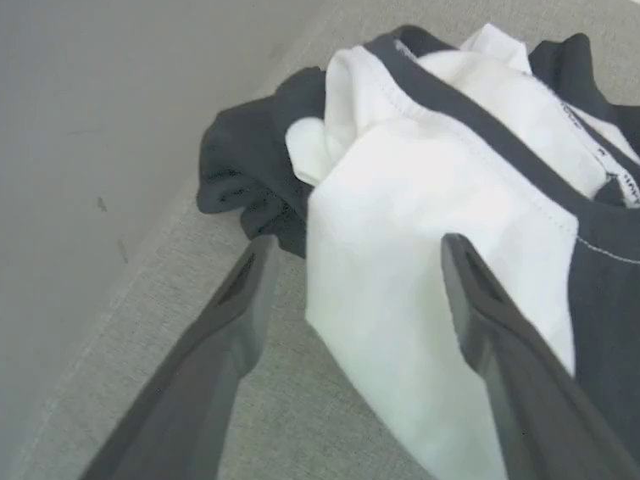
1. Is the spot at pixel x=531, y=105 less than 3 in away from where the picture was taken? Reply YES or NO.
NO
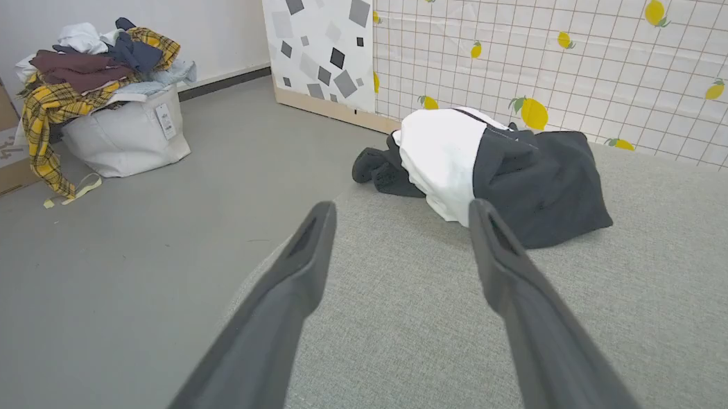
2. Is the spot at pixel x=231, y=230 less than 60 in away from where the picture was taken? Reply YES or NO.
YES
